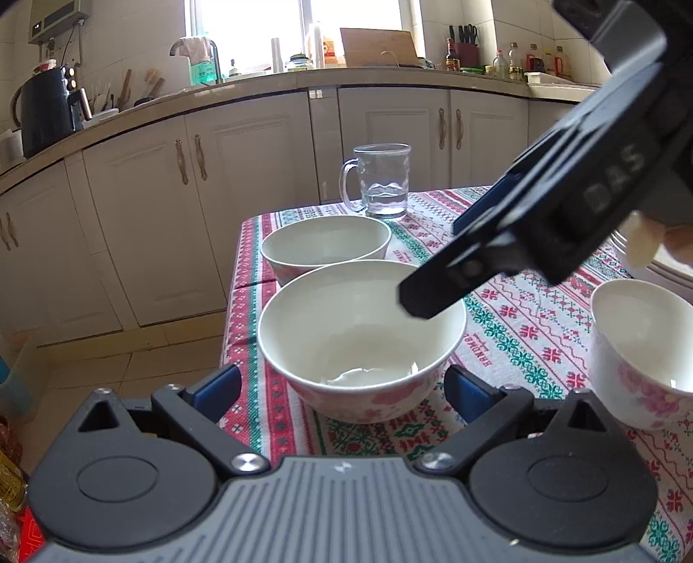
* **further back: the spot at (x=429, y=271) or the spot at (x=469, y=438):** spot at (x=429, y=271)
* **camera range to the spot at (x=450, y=183) (mm):** 1074
* **farther of the spot at (x=137, y=342) and the spot at (x=470, y=81):** spot at (x=137, y=342)
